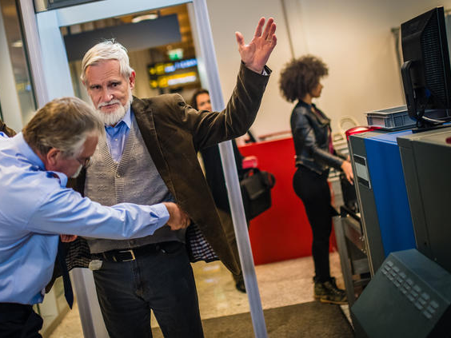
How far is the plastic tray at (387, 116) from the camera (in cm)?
204.3
